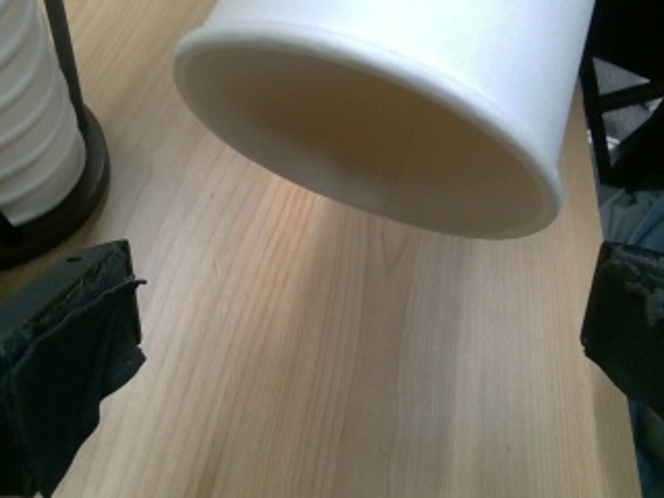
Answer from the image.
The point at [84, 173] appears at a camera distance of 198 millimetres.
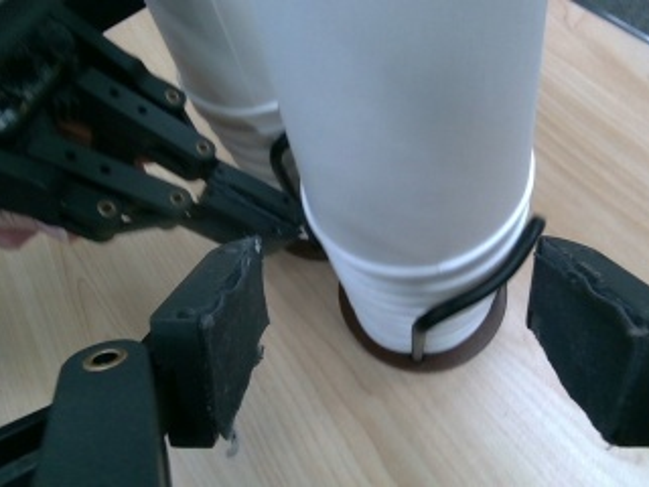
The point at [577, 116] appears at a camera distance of 320 millimetres.
